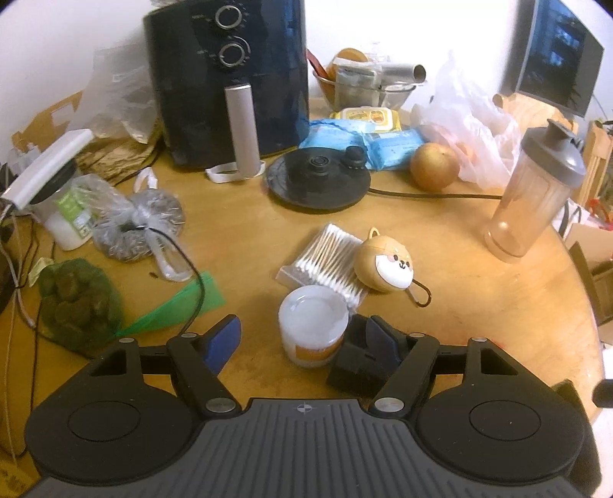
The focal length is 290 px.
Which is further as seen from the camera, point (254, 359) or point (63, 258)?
point (63, 258)

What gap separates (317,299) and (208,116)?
0.308m

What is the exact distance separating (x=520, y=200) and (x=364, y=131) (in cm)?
28.6

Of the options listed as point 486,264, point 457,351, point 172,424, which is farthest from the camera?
point 486,264

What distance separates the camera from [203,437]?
4.9cm

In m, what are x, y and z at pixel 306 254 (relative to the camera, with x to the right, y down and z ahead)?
(0.003, -0.002, 0.301)

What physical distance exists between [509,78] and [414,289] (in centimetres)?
115.8

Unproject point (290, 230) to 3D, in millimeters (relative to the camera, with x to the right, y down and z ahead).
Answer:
(-17, -32, 356)

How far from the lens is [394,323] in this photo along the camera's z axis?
27.6 cm

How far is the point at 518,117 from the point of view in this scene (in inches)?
18.13

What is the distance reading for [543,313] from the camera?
0.891 ft

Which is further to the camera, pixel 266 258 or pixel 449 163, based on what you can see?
pixel 449 163

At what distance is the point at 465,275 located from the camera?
0.312 m

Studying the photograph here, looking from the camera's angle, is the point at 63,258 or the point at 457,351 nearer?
the point at 457,351

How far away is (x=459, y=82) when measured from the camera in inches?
14.30

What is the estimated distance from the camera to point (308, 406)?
61 mm

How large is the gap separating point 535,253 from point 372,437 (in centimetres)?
45.0

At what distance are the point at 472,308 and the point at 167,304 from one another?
1.123 feet

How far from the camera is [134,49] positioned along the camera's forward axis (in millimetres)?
450

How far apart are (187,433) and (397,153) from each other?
1.491 ft

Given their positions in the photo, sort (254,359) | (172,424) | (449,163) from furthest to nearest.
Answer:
(449,163) > (254,359) > (172,424)

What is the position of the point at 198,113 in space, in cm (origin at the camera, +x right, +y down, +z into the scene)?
(-15.1, -20.4, 35.3)

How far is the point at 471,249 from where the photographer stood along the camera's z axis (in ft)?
1.109
